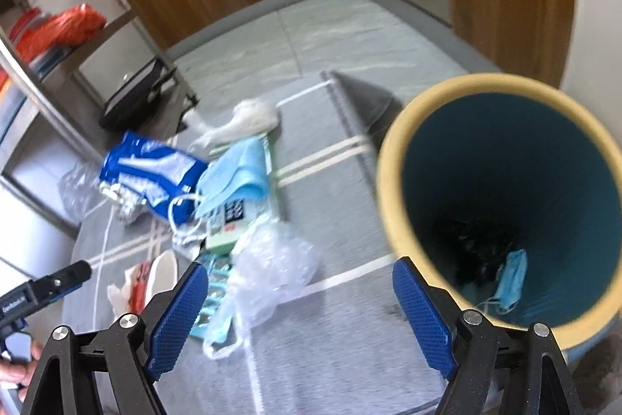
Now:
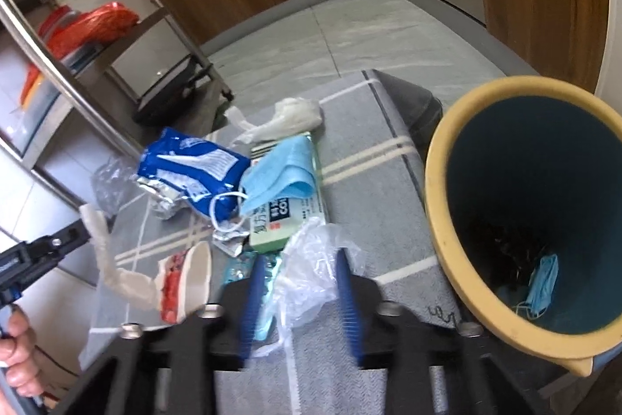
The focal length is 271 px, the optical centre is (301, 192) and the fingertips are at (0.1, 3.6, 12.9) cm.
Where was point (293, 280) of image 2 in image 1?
[246, 279]
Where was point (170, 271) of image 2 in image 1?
[136, 281]
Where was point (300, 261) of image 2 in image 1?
[250, 260]
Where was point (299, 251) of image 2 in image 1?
[248, 250]
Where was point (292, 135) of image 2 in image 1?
[248, 137]
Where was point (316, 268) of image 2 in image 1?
[266, 266]
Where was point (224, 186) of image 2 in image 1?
[182, 189]
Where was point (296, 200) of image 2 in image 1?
[250, 202]
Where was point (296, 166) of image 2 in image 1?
[248, 167]
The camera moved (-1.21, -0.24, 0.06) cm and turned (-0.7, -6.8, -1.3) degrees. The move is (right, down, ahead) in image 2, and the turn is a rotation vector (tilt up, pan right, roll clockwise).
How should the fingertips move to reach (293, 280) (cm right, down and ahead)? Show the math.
In image 1: (246, 279)
Lens distortion: too large to triangulate
Estimated depth ≈ 18.1 cm
Right of the camera ≈ -0.6 cm
Down from the camera ≈ 6.1 cm
From the fingertips = (right, down, depth) - fingertips = (-0.6, 6.1, 18.1) - (0.1, 3.6, 12.9) = (-0.7, 2.5, 5.2) cm
Would the fingertips close on that exact spot? no
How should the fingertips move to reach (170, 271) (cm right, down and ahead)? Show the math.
In image 1: (136, 281)
Lens distortion: too large to triangulate
Estimated depth ≈ 26.4 cm
Right of the camera ≈ -14.5 cm
Down from the camera ≈ 8.6 cm
From the fingertips = (right, down, depth) - fingertips = (-14.5, 8.6, 26.4) - (0.1, 3.6, 12.9) = (-14.6, 5.0, 13.5) cm
Would the fingertips close on that exact spot? no
